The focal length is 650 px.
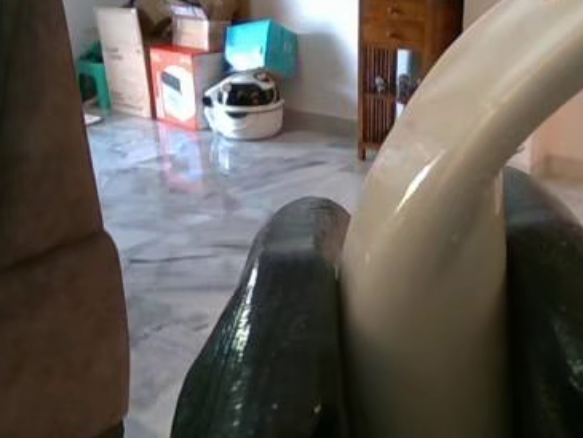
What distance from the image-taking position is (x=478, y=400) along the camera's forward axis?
0.07 metres

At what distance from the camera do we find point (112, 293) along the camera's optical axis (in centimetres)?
100.4

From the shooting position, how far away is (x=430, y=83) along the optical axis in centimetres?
7.5

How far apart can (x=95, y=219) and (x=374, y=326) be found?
3.133 feet

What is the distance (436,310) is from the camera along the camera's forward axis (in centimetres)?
6.3

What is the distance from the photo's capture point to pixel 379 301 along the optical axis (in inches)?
2.56

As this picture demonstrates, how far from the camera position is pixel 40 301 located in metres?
0.91

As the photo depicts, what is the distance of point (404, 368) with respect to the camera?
6.6 centimetres

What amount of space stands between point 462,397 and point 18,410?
0.99 meters

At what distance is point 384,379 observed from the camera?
0.07 metres

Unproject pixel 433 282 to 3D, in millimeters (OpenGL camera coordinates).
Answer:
(14, -6, -62)

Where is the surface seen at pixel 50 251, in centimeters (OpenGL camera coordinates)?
(-33.4, -4.6, -92.7)

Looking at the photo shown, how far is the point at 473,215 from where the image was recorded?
0.06 m

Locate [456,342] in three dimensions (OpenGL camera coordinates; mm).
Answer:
(17, -13, -65)

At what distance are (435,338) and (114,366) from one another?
106.1cm

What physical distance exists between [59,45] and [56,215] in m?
0.23
